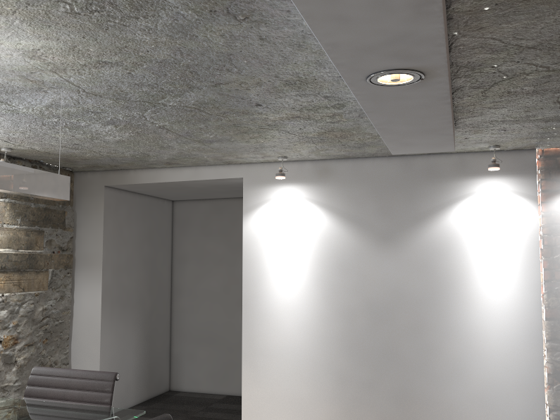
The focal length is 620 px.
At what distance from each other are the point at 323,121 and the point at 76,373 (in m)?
1.88

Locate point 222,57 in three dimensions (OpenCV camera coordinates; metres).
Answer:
(-0.23, -0.60, 2.45)

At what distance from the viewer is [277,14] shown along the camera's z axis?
6.68 ft

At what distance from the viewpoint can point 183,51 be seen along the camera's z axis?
238 cm

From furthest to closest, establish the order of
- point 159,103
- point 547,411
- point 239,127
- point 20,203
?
1. point 20,203
2. point 547,411
3. point 239,127
4. point 159,103

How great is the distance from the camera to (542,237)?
13.9 ft

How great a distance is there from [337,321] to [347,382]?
45cm

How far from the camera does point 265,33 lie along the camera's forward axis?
220 centimetres

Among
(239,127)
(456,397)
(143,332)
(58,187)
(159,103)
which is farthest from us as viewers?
(143,332)

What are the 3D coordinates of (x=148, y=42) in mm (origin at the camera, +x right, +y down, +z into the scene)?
(-483, -617, 2279)

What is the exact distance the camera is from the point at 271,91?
9.66ft

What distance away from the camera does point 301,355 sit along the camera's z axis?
481 cm

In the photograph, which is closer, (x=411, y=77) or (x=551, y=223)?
(x=411, y=77)

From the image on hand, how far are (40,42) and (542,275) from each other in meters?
3.52

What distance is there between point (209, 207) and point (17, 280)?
234 centimetres

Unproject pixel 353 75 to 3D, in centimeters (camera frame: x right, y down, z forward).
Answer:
(26, -48, 224)

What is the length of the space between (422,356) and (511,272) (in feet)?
2.83

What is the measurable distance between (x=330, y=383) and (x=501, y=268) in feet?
4.93

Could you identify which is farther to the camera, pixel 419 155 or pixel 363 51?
pixel 419 155

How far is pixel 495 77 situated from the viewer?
109 inches

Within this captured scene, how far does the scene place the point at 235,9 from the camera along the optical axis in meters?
1.99

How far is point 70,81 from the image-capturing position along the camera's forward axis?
109 inches

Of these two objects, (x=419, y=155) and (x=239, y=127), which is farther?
(x=419, y=155)
